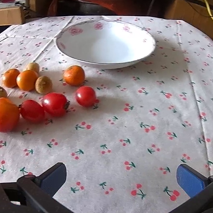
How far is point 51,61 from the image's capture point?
0.312 metres

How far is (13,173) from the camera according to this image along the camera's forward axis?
0.561 feet

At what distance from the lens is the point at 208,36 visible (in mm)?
398

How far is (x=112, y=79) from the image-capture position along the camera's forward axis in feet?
0.925

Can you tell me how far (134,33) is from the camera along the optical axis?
0.352 metres

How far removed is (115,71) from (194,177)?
8.99 inches

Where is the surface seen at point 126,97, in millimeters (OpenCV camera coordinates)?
(28, -13, 256)

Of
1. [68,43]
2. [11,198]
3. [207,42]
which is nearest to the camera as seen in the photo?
[11,198]

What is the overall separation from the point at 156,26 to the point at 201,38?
0.122 metres

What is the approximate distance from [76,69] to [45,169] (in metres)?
0.144

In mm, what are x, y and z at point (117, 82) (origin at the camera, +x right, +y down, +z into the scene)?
(18, -37, 277)

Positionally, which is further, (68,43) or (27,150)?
(68,43)

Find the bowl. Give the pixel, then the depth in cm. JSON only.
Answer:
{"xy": [105, 44], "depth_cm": 34.4}

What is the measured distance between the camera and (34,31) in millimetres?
399

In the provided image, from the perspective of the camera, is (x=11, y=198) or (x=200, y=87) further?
(x=200, y=87)

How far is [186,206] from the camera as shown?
0.184 feet

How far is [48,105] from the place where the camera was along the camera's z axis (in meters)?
0.215

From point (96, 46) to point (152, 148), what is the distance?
23.0 cm
